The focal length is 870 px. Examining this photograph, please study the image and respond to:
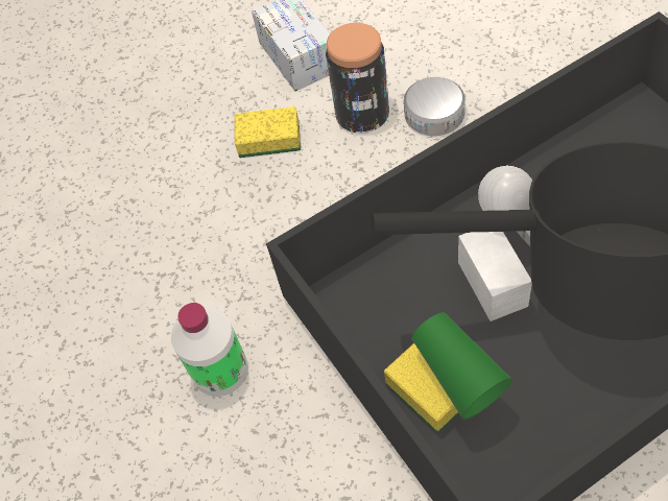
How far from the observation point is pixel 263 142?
118.9 cm

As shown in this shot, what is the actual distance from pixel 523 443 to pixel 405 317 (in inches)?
8.05

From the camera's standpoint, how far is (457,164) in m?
1.081

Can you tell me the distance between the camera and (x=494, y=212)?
87.8 centimetres

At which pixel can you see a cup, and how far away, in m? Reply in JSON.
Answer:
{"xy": [460, 365], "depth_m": 0.898}

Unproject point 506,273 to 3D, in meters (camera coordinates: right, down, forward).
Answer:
(0.200, 0.027, 0.994)

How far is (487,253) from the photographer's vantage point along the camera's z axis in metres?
1.012

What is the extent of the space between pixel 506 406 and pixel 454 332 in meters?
0.121

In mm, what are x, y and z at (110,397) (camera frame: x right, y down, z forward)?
(-265, 174, 1037)

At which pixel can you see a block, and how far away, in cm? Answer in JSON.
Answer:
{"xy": [494, 272], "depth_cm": 99.7}

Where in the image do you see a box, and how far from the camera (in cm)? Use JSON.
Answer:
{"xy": [293, 41], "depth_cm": 123.6}

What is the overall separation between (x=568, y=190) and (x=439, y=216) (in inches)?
7.97

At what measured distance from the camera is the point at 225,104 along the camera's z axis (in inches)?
50.07

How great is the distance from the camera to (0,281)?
114.5cm

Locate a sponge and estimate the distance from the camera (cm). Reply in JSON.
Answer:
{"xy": [267, 132], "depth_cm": 119.2}

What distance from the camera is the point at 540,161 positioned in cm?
115.1

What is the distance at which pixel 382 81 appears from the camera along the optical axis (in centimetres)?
114.8

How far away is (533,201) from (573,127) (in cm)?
29.3
